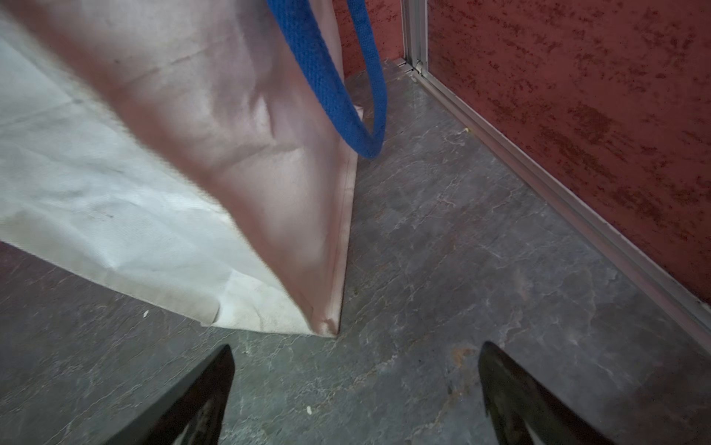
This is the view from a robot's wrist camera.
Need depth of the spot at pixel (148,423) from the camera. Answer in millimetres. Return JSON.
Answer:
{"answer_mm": 60}
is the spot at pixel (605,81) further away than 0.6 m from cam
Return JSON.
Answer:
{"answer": false}
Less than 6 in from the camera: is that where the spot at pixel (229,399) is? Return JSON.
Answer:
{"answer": false}
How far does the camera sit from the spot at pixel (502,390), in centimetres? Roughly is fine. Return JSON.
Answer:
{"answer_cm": 8}
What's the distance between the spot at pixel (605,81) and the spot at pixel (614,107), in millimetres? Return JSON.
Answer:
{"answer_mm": 24}
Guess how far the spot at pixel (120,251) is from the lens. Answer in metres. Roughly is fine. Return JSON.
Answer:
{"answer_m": 0.16}
